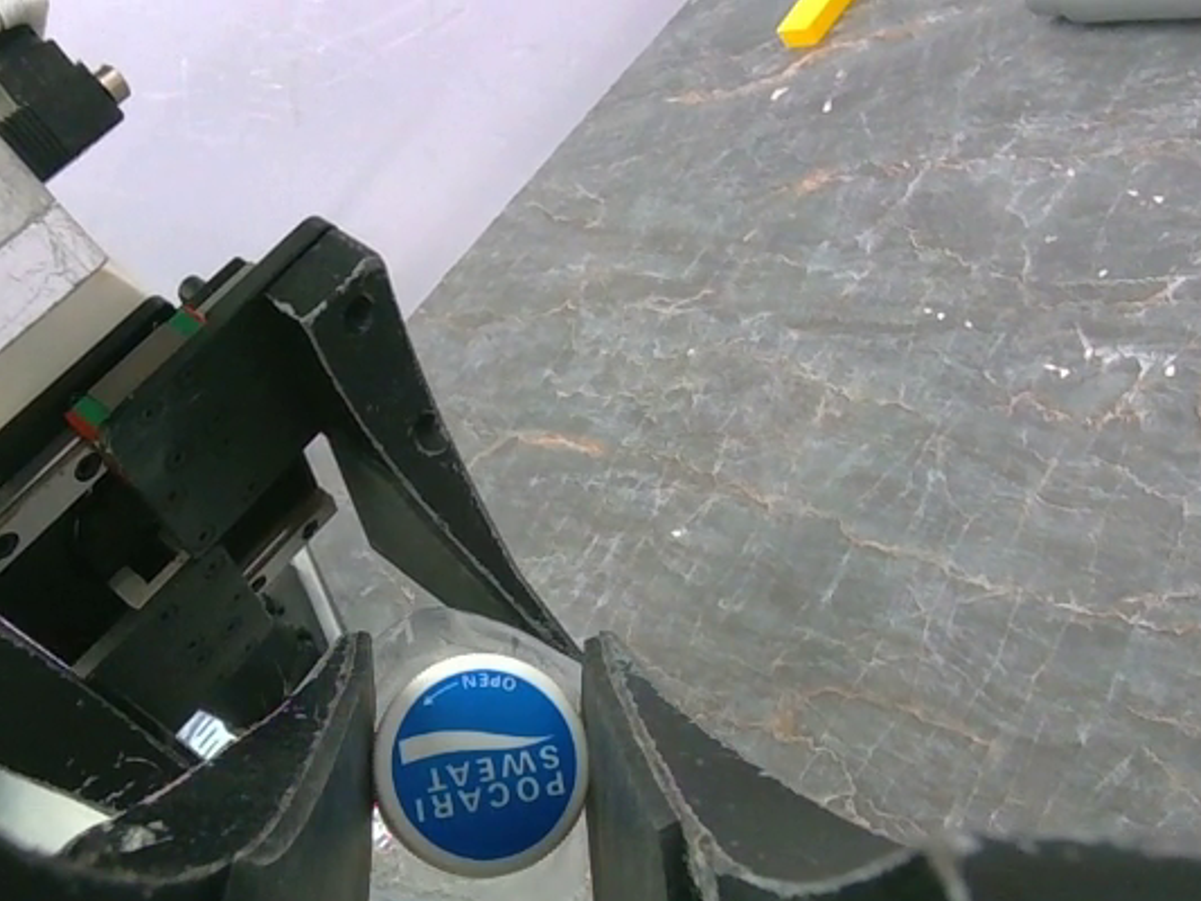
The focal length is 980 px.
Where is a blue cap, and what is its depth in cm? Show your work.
Pixel: (476, 739)
Endpoints: (481, 654), (481, 877)
Size in the image = 877 - 654 = 223 px
True size ~ 2.9 cm
Distance from the camera = focal length * true size / size in the image = 980 * 2.9 / 223 = 12.7 cm
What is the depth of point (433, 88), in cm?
72.4
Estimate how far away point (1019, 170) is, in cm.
38.7
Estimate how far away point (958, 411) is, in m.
0.347
